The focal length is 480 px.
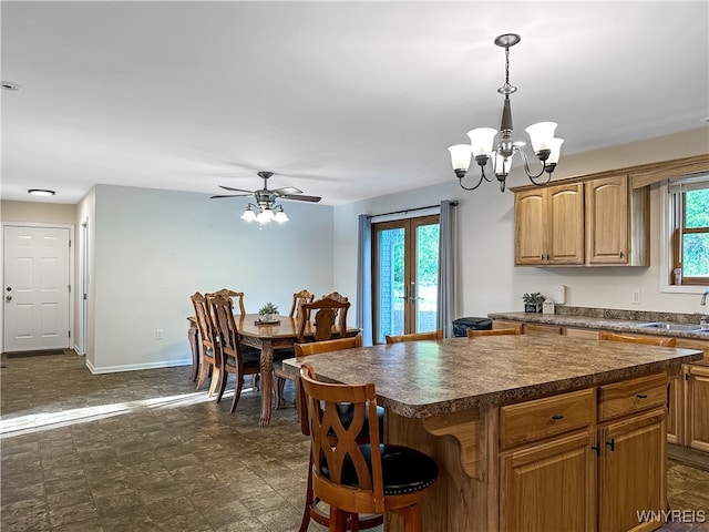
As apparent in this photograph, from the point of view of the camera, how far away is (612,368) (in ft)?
6.48

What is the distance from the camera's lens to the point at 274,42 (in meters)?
2.36

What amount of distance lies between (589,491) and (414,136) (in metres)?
2.89

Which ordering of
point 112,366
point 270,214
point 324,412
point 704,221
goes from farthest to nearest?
point 112,366
point 270,214
point 704,221
point 324,412

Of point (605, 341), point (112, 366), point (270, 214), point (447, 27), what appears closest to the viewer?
point (447, 27)

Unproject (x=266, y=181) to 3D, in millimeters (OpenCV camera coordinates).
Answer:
(-1011, -973, 5543)

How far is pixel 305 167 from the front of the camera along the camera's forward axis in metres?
5.20

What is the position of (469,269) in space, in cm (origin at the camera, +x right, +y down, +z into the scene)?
(136, 5, 571)

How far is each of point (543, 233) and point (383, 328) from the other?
3233 millimetres

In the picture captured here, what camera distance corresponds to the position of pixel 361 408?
1529 mm

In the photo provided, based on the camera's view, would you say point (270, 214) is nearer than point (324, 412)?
No

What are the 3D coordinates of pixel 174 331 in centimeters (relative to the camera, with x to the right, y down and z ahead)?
(-247, 90, 662)

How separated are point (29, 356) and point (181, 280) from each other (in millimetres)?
2822

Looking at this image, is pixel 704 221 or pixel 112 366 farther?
pixel 112 366

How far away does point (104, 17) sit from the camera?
83.3 inches

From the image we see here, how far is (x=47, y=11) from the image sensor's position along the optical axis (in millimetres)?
2070

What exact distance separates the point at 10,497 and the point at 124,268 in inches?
152

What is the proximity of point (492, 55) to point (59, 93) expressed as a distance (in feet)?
8.58

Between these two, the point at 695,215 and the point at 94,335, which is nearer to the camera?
the point at 695,215

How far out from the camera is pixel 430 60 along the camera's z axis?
2543 millimetres

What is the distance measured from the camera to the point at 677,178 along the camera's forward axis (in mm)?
3852

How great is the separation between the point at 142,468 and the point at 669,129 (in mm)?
4558

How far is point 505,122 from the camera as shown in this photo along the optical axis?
2.40 meters
